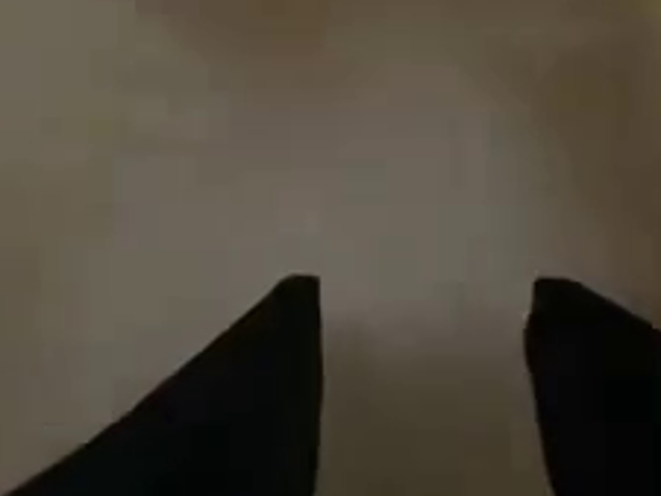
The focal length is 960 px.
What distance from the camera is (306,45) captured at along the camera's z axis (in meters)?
0.136

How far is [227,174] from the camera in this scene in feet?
0.442

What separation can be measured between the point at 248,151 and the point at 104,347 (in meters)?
0.034

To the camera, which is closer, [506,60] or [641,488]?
[641,488]

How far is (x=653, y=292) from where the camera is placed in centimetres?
12.5

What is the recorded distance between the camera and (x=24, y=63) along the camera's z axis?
0.142 meters

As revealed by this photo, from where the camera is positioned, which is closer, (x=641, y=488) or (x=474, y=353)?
(x=641, y=488)

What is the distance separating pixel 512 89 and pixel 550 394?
1.96 inches

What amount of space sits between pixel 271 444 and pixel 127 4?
8.9cm

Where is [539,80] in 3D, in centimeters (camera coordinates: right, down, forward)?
(2.9, -2.3, 13.1)

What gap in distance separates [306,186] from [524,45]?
0.120ft

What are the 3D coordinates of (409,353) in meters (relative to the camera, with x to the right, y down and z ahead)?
(0.010, 0.014, 0.128)

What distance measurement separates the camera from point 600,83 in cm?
13.0

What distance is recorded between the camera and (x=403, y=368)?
127 millimetres

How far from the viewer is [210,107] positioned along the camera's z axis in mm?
137

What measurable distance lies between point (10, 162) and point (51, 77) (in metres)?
0.014

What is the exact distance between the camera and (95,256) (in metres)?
0.135

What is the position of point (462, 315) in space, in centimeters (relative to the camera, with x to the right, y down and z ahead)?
(1.7, 0.9, 12.8)

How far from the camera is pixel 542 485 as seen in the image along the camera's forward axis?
0.123m

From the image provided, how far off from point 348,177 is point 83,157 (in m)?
0.039
